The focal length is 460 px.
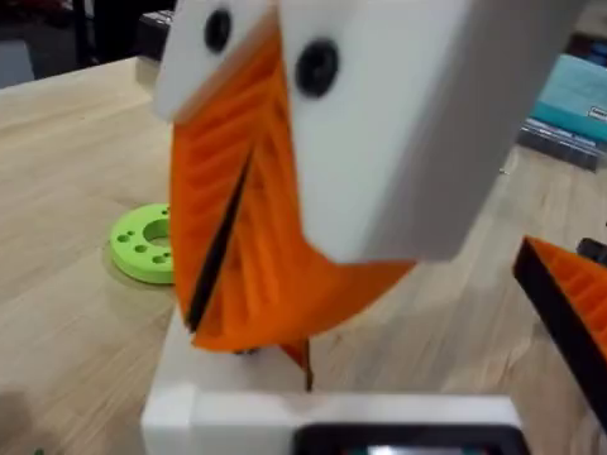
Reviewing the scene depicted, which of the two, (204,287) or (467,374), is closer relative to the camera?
(204,287)

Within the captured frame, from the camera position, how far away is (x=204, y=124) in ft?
0.454

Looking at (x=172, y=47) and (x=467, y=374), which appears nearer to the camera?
(x=172, y=47)

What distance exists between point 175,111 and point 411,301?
12.66 inches

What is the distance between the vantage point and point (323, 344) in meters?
0.355

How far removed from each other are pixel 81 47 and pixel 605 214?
2.784m

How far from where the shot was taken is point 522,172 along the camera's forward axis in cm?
67.4

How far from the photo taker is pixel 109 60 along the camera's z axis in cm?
259.7

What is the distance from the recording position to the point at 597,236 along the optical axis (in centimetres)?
56.5

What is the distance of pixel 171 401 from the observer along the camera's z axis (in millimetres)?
110

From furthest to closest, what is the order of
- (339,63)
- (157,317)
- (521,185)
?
(521,185) > (157,317) > (339,63)

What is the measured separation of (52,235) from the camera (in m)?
0.393

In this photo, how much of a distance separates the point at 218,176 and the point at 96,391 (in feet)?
0.725

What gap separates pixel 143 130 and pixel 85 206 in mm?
165

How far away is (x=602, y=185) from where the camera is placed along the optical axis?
27.27 inches

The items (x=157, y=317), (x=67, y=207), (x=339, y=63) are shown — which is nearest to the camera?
(x=339, y=63)

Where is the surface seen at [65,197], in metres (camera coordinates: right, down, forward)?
(-0.226, -0.028, 0.436)

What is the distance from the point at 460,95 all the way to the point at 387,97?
0.013 metres

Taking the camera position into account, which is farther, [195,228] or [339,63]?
[195,228]

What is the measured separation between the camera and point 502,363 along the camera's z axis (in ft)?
1.228

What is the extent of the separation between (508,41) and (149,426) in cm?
11.0

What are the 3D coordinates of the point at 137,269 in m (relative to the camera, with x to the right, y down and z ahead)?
(-0.130, 0.033, 0.360)

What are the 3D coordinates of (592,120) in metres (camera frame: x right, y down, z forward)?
(0.448, -0.166, 0.716)
